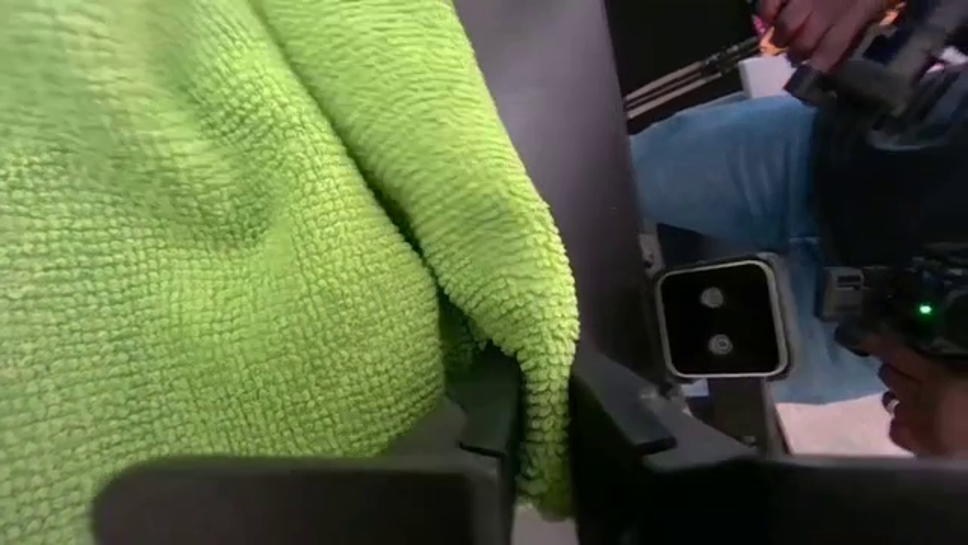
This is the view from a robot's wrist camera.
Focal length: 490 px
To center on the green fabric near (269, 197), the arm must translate left.
